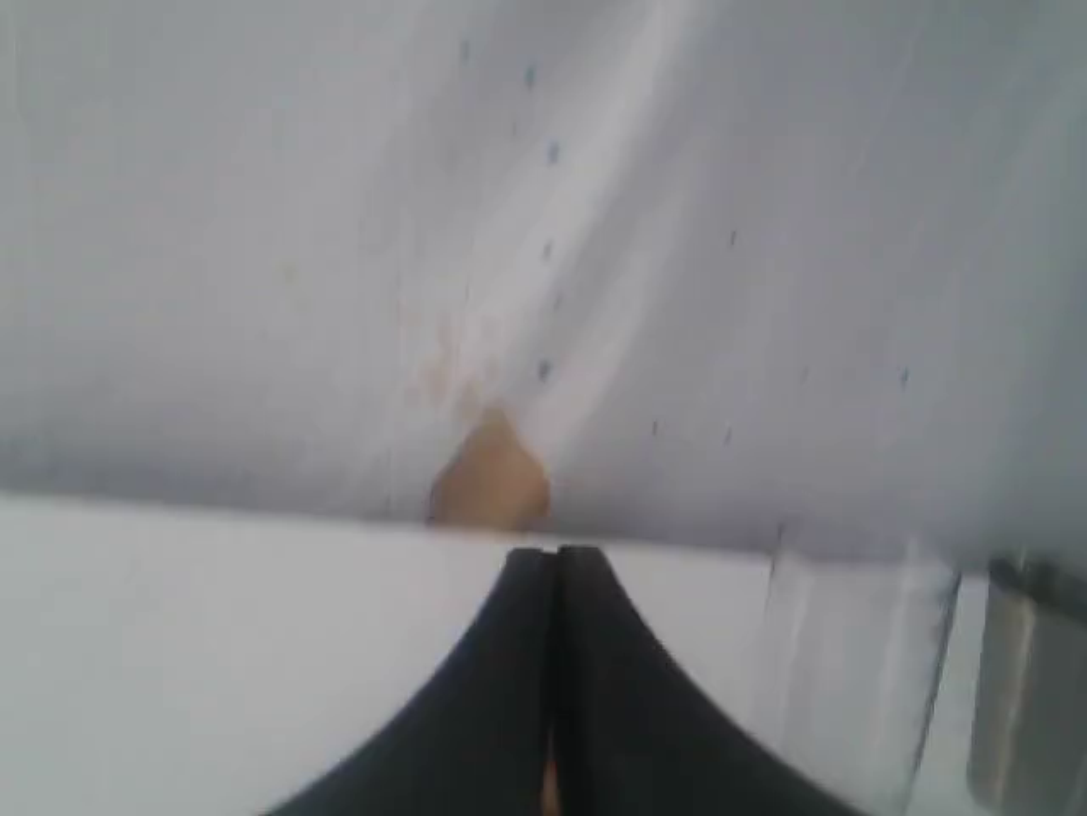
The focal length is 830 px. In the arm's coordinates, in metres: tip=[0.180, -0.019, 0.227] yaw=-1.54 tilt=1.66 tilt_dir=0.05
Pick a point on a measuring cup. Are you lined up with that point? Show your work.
Measuring cup: pixel (850, 672)
Spot straight below the gripper: below the picture
Offset right in the picture ≈ 0.156 m
Offset up in the picture ≈ 0.225 m
Picture right, in the arm's axes = (cos(yaw), sin(yaw)) = (cos(-1.54), sin(-1.54)) = (0.031, -1.000)
Picture up, in the arm's axes = (-sin(yaw), cos(yaw)) = (1.000, 0.031)
Move = offset right × picture right + offset up × picture up = 0.156 × (0.031, -1.000) + 0.225 × (1.000, 0.031) = (0.230, -0.149) m
Target = tip + move = (0.180, -0.019) + (0.230, -0.149) = (0.410, -0.168) m
Length of the move = √(0.230² + (-0.149)²) = 0.274 m
Lined up (within 0.02 m)? 0.274 ≥ 0.02, so no
